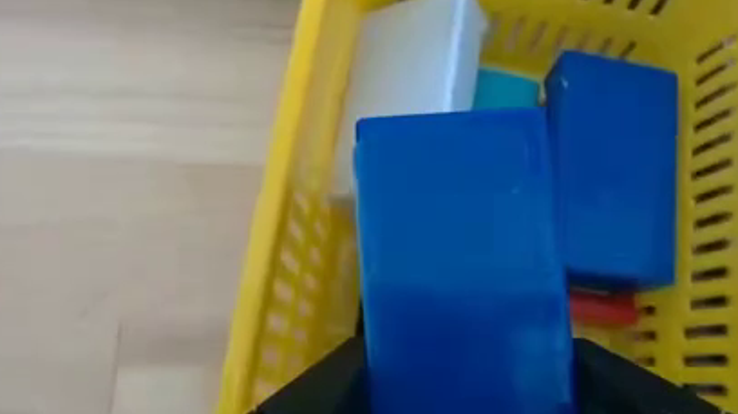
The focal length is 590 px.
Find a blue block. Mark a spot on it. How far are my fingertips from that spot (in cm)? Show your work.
Where the fingertips would meet: at (468, 366), depth ≈ 10.9 cm
Blue block: at (462, 268), depth ≈ 9.9 cm
Forward = object depth − fingertip depth = 9.9 − 10.9 = -1.0 cm
Right of the fingertips ≈ -0.2 cm
Down from the fingertips ≈ -1.8 cm
Straight-line distance = √(forward² + right² + down²) = √((-1.0)² + (-0.2)² + (-1.8)²) = 2.1 cm
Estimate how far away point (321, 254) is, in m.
0.153
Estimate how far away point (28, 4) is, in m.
0.183
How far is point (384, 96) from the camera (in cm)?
15.6
